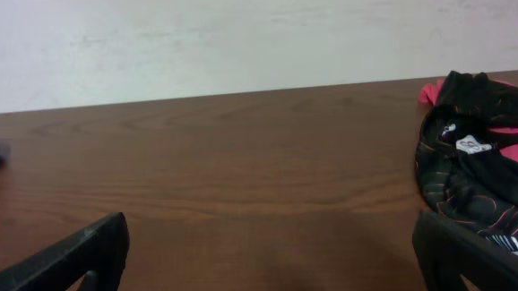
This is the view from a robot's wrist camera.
Measure how far the black garment at <480, 188> is from the gripper's fingertips.
a. 5 inches b. 11 inches c. 17 inches d. 7 inches

b. 11 inches

